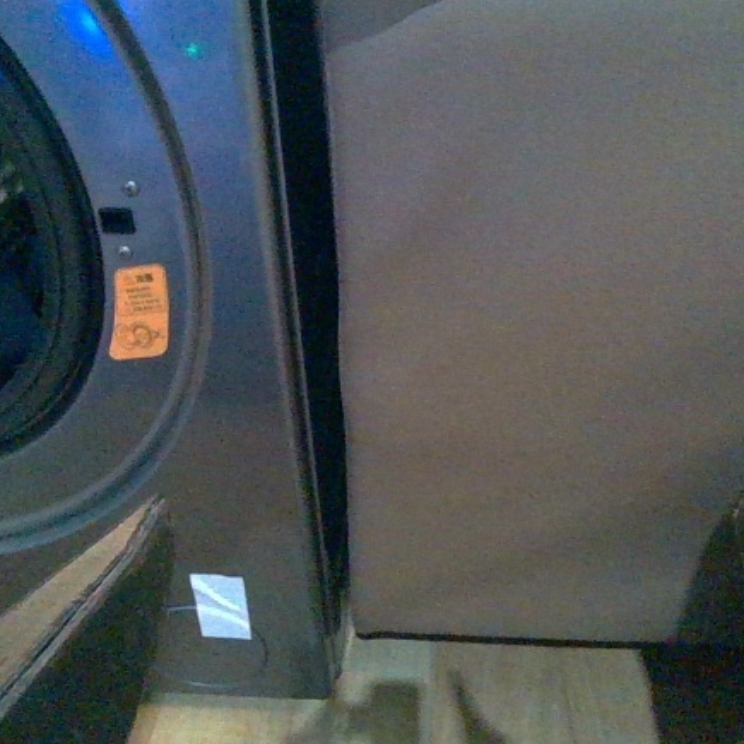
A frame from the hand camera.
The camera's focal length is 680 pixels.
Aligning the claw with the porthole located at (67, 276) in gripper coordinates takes 18.2 cm to the left and 8.0 cm down.
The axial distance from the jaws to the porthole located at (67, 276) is 26.5 cm.
